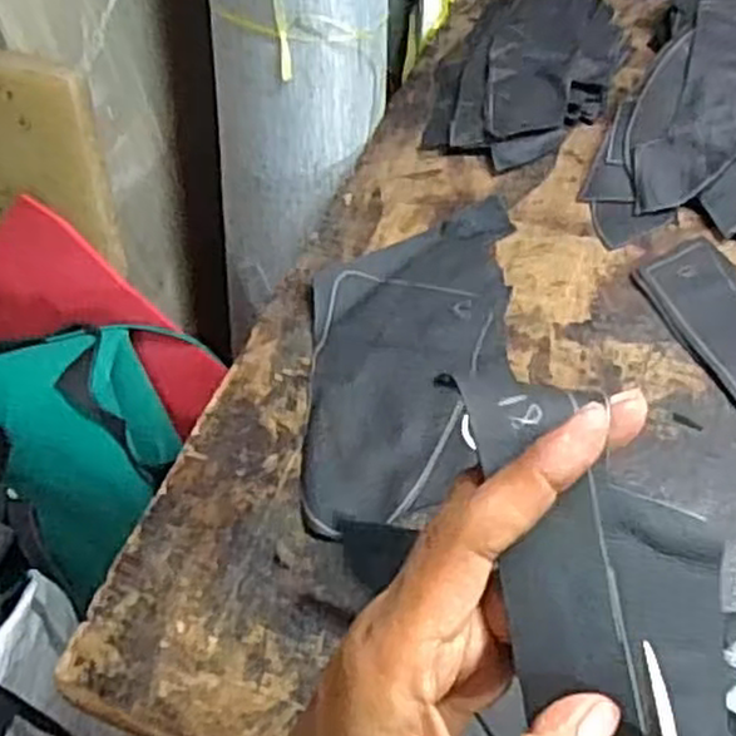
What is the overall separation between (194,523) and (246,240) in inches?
11.52

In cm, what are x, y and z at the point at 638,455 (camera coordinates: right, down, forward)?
(14.2, 4.6, 47.0)

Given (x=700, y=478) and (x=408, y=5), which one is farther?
(x=408, y=5)

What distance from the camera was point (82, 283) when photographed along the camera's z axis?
2.093ft

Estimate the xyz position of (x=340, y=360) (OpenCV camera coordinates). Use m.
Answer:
(-0.015, -0.005, 0.518)

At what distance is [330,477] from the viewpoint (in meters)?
0.474

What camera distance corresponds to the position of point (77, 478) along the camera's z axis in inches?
25.47

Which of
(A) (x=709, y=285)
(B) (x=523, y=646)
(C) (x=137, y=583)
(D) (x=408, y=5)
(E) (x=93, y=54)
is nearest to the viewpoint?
(B) (x=523, y=646)

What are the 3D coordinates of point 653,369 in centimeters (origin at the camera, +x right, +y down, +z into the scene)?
(16.0, 0.0, 49.8)

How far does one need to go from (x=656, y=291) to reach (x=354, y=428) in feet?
0.646

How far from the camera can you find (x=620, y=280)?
1.755ft

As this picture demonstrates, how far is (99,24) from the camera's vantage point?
632 millimetres

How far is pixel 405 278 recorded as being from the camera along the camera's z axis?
0.548 metres

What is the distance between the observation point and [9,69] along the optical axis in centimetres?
54.6

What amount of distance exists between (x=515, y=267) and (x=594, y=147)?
124 millimetres

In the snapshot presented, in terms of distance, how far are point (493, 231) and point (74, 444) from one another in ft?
1.076

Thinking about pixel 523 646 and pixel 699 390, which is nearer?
pixel 523 646

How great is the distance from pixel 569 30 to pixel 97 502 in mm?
475

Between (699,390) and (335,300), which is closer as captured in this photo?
(699,390)

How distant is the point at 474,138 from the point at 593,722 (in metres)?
0.440

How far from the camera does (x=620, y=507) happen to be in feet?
0.785

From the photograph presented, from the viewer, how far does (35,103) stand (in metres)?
0.560

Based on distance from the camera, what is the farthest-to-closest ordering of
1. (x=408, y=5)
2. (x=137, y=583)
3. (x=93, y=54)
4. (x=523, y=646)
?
(x=408, y=5), (x=93, y=54), (x=137, y=583), (x=523, y=646)
